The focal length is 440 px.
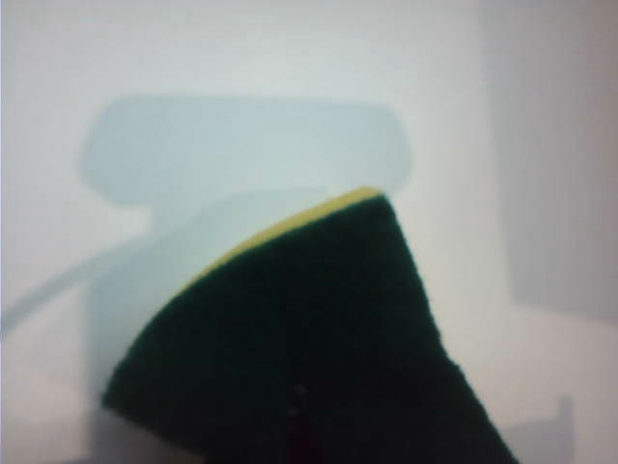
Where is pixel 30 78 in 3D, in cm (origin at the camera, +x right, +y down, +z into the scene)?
(-6.4, -3.4, 9.8)

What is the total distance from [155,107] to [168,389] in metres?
0.066

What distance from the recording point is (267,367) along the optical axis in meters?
0.078

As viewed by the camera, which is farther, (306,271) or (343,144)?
(343,144)

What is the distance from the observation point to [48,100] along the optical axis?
3.87 inches

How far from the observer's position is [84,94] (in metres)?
0.101

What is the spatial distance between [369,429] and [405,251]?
37mm

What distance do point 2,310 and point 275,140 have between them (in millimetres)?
72

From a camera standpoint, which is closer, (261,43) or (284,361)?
(284,361)

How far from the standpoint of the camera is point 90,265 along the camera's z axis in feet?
0.322

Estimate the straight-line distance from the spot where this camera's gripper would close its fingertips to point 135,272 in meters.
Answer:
0.044

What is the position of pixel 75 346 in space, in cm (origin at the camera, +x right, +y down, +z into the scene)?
(-5.3, 2.5, 9.6)

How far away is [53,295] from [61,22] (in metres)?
0.062

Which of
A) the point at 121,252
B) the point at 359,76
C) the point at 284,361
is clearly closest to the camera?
the point at 284,361

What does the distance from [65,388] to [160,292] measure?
2.8 cm

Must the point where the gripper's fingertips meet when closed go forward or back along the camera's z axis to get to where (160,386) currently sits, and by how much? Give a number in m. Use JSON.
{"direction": "back", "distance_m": 0.023}

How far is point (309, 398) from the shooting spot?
0.081m

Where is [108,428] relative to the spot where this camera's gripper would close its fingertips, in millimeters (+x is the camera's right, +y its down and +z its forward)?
(-37, 5, 2)

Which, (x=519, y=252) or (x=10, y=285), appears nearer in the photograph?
(x=10, y=285)

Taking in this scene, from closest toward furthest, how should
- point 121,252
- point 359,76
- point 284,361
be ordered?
1. point 284,361
2. point 121,252
3. point 359,76

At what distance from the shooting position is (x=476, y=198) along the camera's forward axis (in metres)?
0.129

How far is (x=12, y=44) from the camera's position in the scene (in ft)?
0.318

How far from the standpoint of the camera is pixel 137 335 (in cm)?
10.0

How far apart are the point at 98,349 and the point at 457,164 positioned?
10.5cm

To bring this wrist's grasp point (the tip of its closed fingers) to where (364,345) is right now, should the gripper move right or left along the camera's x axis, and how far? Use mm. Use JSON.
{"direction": "right", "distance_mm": 19}

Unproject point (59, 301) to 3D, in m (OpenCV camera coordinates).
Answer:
(-0.056, 0.015, 0.096)

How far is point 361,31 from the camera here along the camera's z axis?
0.403ft
